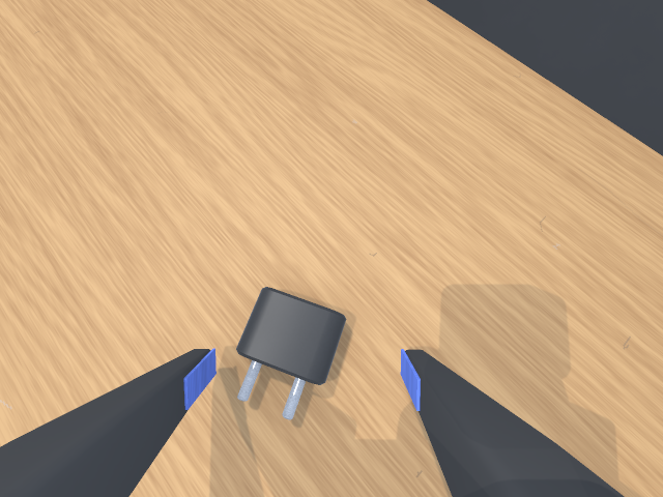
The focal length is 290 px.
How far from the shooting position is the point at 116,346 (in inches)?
5.10

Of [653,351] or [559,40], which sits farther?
[559,40]

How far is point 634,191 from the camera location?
15.2 cm

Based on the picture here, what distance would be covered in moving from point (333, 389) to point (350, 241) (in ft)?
0.219

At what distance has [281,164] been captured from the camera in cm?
15.8

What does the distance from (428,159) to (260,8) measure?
154 mm

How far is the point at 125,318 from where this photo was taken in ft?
0.437

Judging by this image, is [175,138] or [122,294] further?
[175,138]

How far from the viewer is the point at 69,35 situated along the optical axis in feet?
0.617

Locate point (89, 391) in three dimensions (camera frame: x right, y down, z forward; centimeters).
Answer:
(-10.2, 6.1, 12.4)

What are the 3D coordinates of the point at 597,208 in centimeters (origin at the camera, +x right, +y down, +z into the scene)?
(13.5, -2.0, 14.9)

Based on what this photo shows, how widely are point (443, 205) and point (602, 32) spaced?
42.7 cm

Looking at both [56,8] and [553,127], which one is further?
[56,8]

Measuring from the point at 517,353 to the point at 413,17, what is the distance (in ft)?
0.685

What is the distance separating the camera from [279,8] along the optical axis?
0.194m

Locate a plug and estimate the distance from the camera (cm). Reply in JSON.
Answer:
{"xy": [289, 342], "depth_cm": 11.4}

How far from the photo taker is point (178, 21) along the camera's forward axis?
0.628 feet

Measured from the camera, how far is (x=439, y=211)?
149 mm
